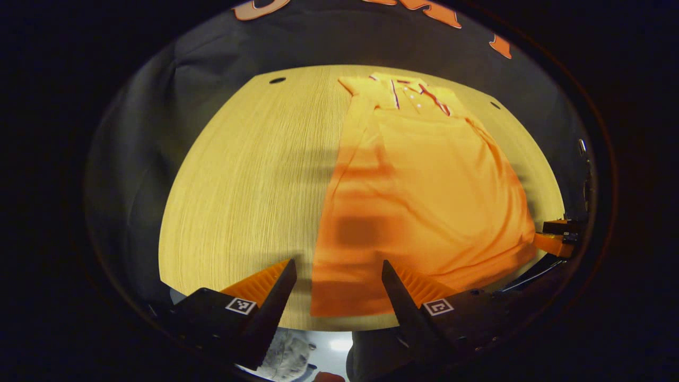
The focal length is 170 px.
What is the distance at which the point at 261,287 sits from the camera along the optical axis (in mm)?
92

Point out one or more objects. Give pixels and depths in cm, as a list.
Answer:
- wooden table [254, 175]: 22.7 cm
- shirt [424, 201]: 20.1 cm

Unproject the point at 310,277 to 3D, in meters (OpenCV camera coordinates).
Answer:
(-0.032, 0.105, 0.165)

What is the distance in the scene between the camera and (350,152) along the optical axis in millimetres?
238

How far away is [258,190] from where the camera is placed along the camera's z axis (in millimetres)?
216

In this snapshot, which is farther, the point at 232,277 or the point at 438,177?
the point at 438,177

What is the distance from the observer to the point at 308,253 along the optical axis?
0.583ft

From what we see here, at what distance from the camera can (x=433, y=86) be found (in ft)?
1.259

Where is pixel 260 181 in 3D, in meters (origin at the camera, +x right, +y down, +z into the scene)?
(-0.113, -0.021, 0.223)

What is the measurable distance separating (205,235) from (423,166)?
0.342 metres

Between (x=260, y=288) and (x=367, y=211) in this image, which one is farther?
(x=367, y=211)

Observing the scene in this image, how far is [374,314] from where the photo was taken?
14.0 centimetres

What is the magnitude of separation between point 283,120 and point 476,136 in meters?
0.407

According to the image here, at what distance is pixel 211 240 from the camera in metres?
0.181

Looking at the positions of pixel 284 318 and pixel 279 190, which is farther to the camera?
pixel 279 190

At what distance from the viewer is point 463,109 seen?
0.308 metres

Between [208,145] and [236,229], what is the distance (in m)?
0.245

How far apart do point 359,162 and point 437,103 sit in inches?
12.48
